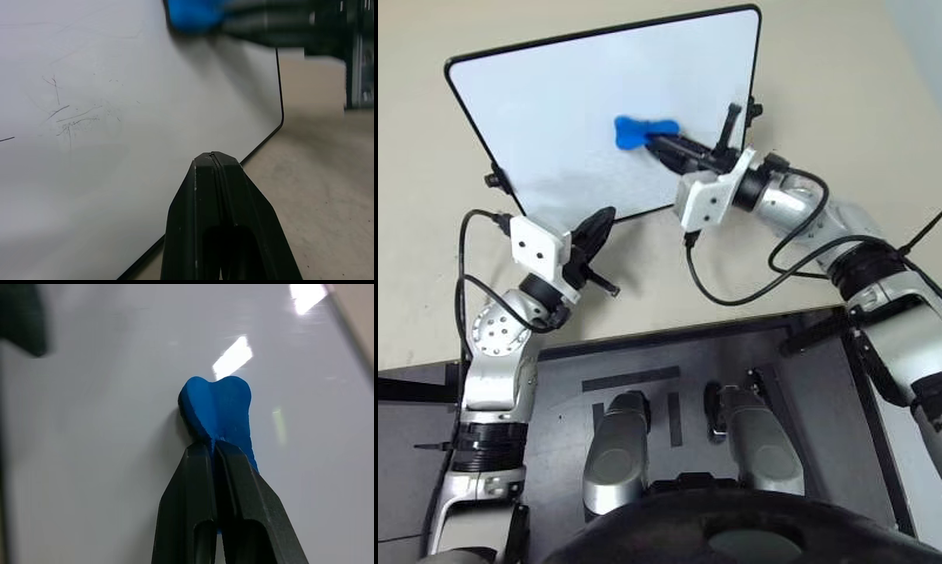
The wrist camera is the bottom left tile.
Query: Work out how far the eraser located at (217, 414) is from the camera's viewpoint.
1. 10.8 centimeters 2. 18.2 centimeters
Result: 1. 10.8 centimeters
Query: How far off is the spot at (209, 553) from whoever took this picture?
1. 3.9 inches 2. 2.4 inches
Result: 2. 2.4 inches
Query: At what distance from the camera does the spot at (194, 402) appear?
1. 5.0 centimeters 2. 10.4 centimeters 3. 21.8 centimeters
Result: 2. 10.4 centimeters
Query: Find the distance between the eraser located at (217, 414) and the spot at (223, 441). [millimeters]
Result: 17 millimeters
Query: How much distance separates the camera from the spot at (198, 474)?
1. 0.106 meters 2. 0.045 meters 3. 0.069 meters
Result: 3. 0.069 meters
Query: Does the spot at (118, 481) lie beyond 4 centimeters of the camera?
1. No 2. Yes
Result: 2. Yes
